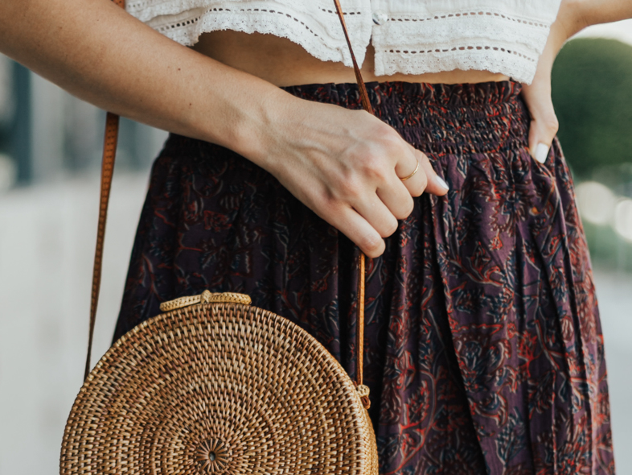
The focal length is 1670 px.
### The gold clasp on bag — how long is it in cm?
Approx. 5.9cm

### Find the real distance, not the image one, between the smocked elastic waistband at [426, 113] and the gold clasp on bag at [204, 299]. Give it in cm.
Approx. 20.6cm

